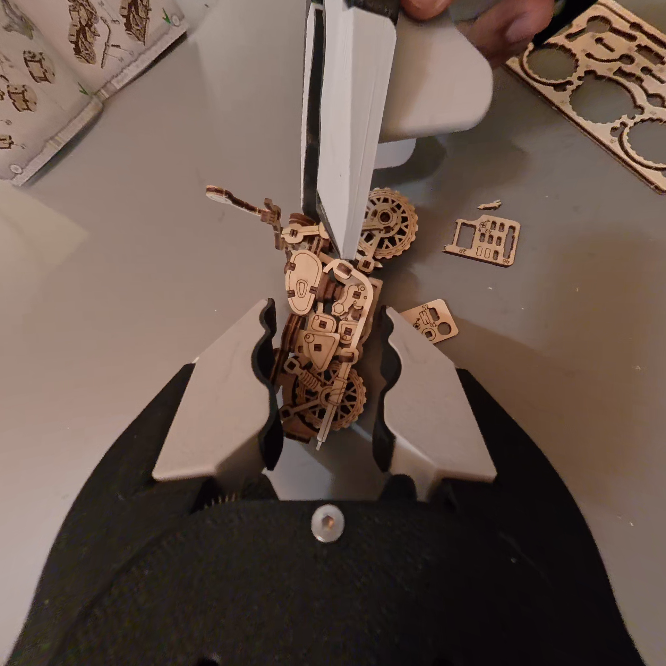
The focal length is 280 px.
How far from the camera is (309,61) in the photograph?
0.120 meters

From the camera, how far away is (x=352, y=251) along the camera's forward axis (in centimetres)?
10.7

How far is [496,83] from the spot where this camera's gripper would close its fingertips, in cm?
19.0

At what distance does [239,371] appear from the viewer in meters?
0.090

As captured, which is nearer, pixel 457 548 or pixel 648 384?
pixel 457 548

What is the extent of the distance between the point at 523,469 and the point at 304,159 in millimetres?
145

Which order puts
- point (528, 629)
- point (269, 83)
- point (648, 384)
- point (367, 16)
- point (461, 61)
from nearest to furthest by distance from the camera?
point (528, 629)
point (367, 16)
point (461, 61)
point (648, 384)
point (269, 83)

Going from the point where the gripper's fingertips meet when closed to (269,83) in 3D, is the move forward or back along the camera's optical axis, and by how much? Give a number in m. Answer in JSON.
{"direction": "forward", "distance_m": 0.046}

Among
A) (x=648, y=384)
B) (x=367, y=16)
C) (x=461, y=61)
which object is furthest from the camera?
(x=648, y=384)

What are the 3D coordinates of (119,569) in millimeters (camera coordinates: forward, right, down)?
(47, -36, 40)

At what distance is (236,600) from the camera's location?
41 mm

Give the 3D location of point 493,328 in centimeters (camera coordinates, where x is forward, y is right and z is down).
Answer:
(15.1, 8.7, -0.2)

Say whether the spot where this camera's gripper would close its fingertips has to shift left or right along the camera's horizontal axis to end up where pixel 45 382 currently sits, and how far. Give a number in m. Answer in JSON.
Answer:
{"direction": "left", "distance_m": 0.164}

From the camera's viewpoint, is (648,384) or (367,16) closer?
(367,16)

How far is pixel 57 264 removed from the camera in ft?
0.580

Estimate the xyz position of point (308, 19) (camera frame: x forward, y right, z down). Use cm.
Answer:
(12.0, -1.0, -13.4)

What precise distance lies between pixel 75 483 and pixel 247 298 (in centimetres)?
13.2

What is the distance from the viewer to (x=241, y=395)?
0.081 meters

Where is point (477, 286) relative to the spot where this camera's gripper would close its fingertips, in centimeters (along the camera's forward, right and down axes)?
(0.4, 8.1, -1.2)

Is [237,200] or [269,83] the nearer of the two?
[237,200]

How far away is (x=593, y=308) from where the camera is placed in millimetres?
150

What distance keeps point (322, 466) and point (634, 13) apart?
0.357 m

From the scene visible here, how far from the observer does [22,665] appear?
3.9 centimetres

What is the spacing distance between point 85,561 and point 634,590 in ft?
0.665

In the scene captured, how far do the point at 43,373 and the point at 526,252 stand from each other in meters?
0.286

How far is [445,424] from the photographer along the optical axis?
0.073 meters

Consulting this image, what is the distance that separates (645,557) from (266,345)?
190 millimetres
